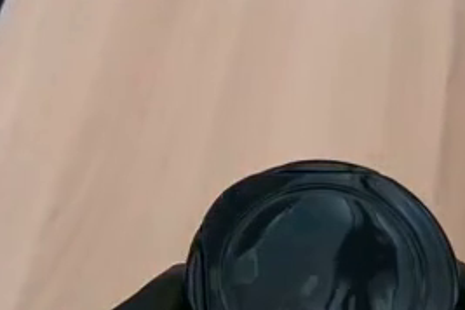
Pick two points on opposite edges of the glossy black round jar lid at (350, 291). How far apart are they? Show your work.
Actual size ≈ 4.3 cm
Endpoints: (187, 291), (457, 291)
Apparent size = 457 − 187 = 270 px
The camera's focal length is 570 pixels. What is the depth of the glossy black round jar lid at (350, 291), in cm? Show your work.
Depth = focal length × actual size / apparent size = 570 × 4.3 / 270 = 9.1 cm
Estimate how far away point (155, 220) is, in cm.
22.0
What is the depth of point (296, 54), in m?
0.245
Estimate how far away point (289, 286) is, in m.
0.087
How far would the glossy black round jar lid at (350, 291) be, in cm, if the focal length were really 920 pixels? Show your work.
Depth = focal length × actual size / apparent size = 920 × 4.3 / 270 = 14.7 cm
